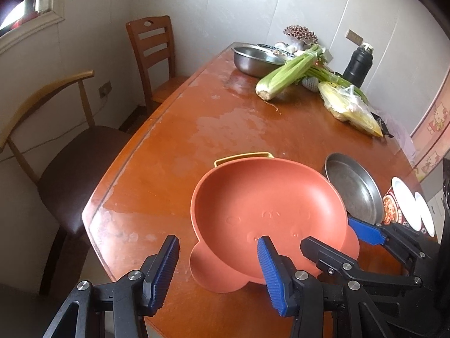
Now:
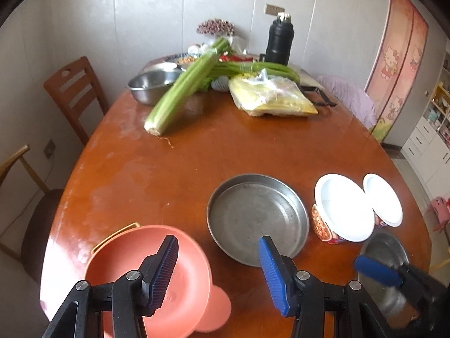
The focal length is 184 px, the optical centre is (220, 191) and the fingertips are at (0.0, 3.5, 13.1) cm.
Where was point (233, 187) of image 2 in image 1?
[334, 162]
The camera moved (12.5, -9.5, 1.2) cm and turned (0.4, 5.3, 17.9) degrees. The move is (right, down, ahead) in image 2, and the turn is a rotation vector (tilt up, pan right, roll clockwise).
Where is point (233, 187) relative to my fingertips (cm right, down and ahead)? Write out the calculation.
In image 1: (334, 162)
Lens distortion: too large to triangulate
Estimated depth ≈ 27.0 cm
Right of the camera = (x − centre x) × depth / focal length = (233 − 220) × 27.0 / 184 = 1.9 cm
Down from the camera = (y − centre y) × depth / focal length = (187 − 191) × 27.0 / 184 = -0.6 cm
From the fingertips = (right, down, depth) − fingertips = (1.9, -0.6, 27.0) − (0.0, 3.5, 13.1) = (1.9, -4.1, 13.9) cm
Between the fingers? no
